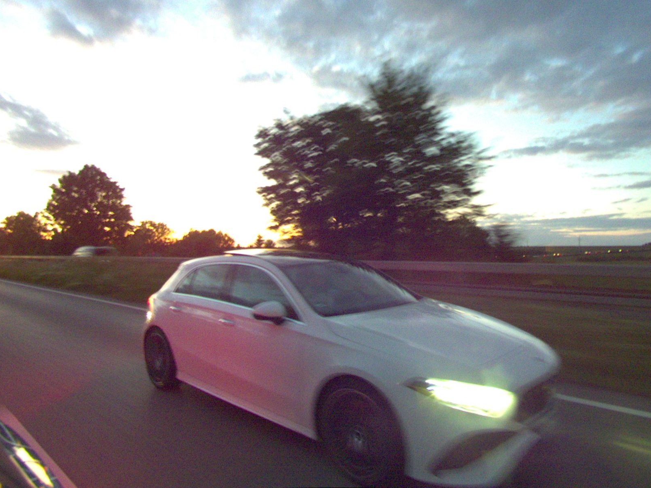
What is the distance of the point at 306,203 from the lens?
83.1 ft

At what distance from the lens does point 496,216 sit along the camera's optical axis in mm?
21173

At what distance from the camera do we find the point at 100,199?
57778mm

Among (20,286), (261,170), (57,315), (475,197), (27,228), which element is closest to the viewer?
(57,315)

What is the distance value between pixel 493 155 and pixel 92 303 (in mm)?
19757

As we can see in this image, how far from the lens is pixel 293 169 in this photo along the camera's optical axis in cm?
2844

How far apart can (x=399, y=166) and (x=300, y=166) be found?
6.28 metres

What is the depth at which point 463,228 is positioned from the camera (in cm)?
2544

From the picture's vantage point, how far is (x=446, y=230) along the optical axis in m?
22.2

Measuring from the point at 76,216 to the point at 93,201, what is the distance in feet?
9.28

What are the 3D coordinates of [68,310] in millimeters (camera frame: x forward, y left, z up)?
(10353, 6415, -1602)

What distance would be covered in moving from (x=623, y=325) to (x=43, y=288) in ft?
62.9

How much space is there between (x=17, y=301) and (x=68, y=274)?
6.35 metres

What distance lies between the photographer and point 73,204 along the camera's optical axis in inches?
2151

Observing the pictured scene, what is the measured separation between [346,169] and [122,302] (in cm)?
1313

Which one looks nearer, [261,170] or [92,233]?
[261,170]

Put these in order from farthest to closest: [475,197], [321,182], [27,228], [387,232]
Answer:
[27,228], [321,182], [387,232], [475,197]

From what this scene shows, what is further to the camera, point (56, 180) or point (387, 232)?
point (56, 180)

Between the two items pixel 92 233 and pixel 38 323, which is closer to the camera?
pixel 38 323

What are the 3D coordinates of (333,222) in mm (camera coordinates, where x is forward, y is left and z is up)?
(25516, -544, 1325)

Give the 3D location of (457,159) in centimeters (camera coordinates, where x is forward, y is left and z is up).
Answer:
(1953, -645, 401)

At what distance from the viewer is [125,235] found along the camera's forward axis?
58701 millimetres

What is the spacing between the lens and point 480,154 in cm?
1852
